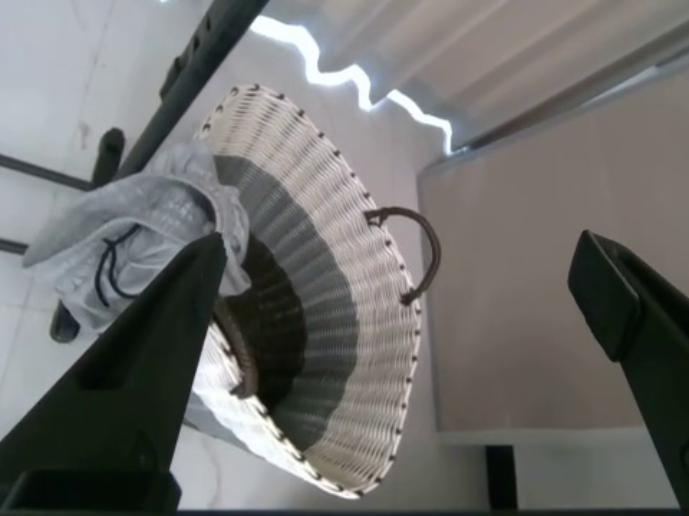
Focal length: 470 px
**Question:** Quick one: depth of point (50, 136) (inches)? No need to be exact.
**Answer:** about 33 inches

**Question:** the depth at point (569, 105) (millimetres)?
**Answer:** about 1292 millimetres

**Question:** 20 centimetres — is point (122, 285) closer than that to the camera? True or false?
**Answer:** false

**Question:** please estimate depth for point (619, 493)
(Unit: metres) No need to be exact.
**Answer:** about 1.00 metres

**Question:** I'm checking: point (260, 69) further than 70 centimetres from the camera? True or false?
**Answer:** true

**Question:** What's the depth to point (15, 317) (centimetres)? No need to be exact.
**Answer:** about 74 centimetres

